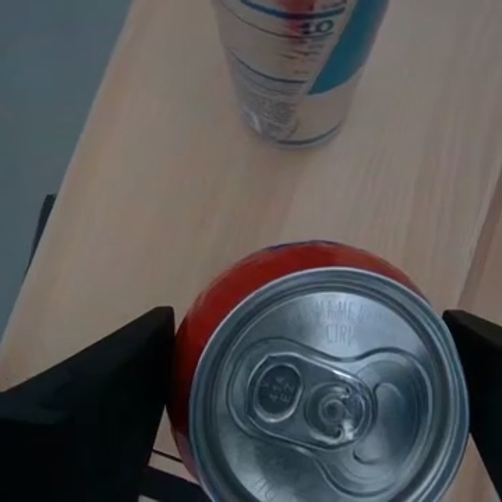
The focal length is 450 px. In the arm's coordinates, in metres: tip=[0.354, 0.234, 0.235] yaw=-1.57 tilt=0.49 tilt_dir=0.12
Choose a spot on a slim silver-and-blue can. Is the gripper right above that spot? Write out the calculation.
Slim silver-and-blue can: pixel (299, 42)
Going straight down, the gripper lands at: (321, 334)
Error right in the image ≈ -0.004 m
Error up in the image ≈ 0.074 m
Image right, in the arm's axes = (cos(yaw), sin(yaw)) = (cos(-1.57), sin(-1.57)) = (0.001, -1.000)
Image up, in the arm's axes = (-sin(yaw), cos(yaw)) = (1.000, 0.001)
Move = error right · image right + error up · image up = -0.004 · (0.001, -1.000) + 0.074 · (1.000, 0.001) = (0.074, 0.004) m
New position = tip + move = (0.354, 0.234) + (0.074, 0.004) = (0.428, 0.238) m
Distance to move = √(0.074² + 0.004²) = 0.074 m
Lined up (within 0.02 m)? 0.074 ≥ 0.02, so no
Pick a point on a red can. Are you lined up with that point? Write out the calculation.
Red can: pixel (311, 322)
Going straight down, the gripper lands at: (321, 334)
Error right in the image ≈ -0.002 m
Error up in the image ≈ 0.003 m
Image right, in the arm's axes = (cos(yaw), sin(yaw)) = (cos(-1.57), sin(-1.57)) = (0.001, -1.000)
Image up, in the arm's axes = (-sin(yaw), cos(yaw)) = (1.000, 0.001)
Move = error right · image right + error up · image up = -0.002 · (0.001, -1.000) + 0.003 · (1.000, 0.001) = (0.003, 0.002) m
New position = tip + move = (0.354, 0.234) + (0.003, 0.002) = (0.357, 0.236) m
Distance to move = √(0.003² + 0.002²) = 0.004 m
Lined up (within 0.02 m)? 0.004 < 0.02, so yes
